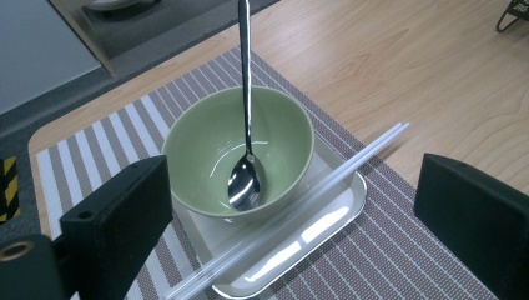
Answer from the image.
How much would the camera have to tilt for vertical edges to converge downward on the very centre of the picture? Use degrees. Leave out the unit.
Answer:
34
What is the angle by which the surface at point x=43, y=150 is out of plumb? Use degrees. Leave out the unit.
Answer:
90
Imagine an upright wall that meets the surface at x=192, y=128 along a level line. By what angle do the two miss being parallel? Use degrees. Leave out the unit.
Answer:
22
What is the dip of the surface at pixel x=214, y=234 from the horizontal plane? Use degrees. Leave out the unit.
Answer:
1
